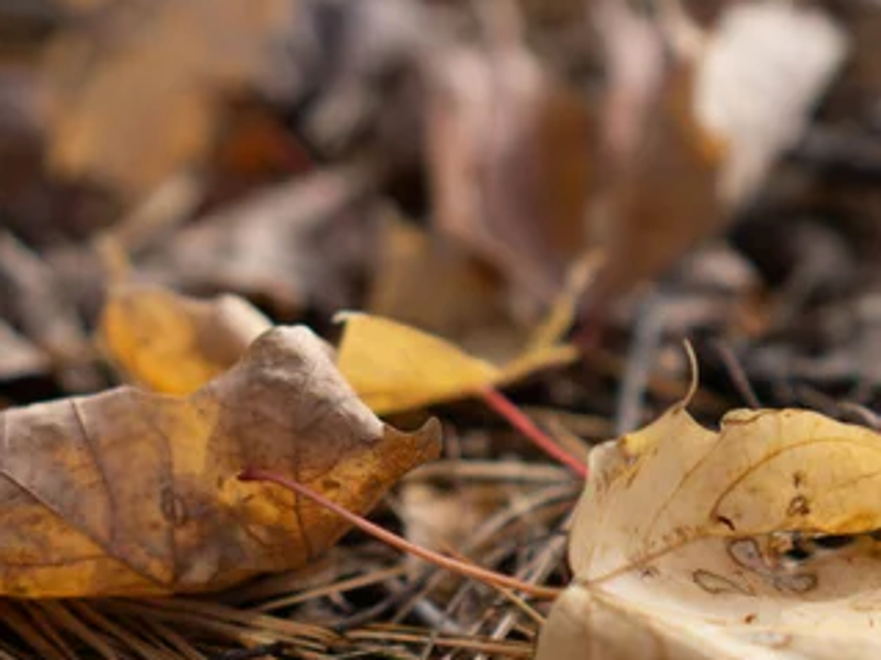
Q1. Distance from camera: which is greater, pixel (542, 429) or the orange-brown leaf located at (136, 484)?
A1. Pixel (542, 429) is further away.

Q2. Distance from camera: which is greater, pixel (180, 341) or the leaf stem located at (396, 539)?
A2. Pixel (180, 341) is further away.

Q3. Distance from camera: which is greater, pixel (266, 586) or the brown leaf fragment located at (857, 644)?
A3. Pixel (266, 586) is further away.

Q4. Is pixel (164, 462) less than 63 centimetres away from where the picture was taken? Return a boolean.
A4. True

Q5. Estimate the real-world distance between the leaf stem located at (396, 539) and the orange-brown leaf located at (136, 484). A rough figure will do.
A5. 4 centimetres or so.

